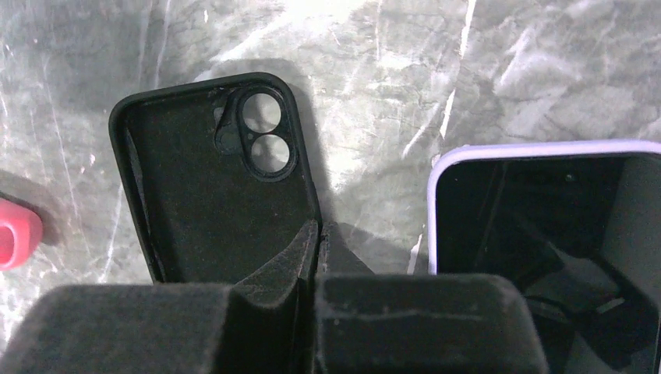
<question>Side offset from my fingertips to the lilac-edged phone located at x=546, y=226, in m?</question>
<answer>Right: 0.076 m.</answer>
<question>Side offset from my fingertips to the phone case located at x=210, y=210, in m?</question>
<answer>Left: 0.059 m.</answer>
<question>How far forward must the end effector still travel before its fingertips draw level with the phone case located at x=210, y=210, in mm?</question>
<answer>19 mm.</answer>
